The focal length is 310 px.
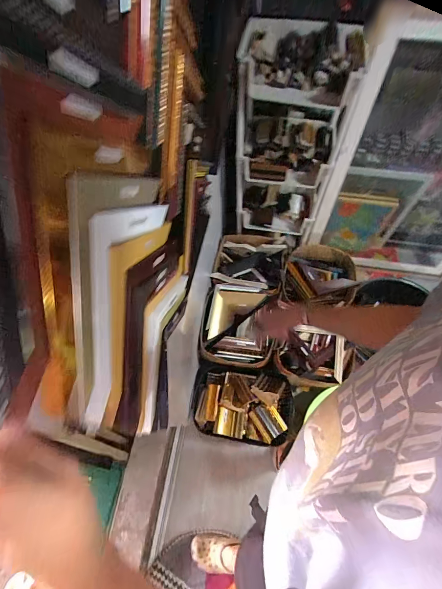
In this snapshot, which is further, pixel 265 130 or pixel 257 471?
pixel 257 471

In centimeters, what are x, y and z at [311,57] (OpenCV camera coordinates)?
(24.6, -64.7, 84.5)

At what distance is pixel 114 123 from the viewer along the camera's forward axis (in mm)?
249

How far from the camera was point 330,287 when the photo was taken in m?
1.289

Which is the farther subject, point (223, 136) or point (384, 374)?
point (223, 136)

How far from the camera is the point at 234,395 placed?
1.171 metres

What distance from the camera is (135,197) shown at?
314mm

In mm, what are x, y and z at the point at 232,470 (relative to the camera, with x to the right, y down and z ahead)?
(47, 754, 1323)

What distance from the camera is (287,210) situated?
136.0cm

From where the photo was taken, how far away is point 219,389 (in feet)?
3.949

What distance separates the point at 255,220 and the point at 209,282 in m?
0.345

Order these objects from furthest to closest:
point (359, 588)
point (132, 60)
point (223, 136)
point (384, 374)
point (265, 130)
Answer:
point (265, 130)
point (223, 136)
point (132, 60)
point (384, 374)
point (359, 588)

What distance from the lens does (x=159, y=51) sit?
1.062ft

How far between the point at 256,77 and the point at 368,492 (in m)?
0.998

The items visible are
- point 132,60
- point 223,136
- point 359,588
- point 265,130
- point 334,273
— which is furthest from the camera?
point 334,273

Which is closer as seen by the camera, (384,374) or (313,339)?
(384,374)

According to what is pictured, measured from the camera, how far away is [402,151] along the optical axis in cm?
121.8

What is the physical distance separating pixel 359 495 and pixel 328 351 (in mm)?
991

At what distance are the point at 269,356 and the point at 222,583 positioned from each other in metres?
0.858

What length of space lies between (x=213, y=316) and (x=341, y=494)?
0.963 meters

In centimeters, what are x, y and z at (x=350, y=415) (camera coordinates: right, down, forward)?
(14.7, 13.8, 35.1)

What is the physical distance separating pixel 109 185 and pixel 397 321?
46.86 inches

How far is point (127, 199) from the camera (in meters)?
0.298
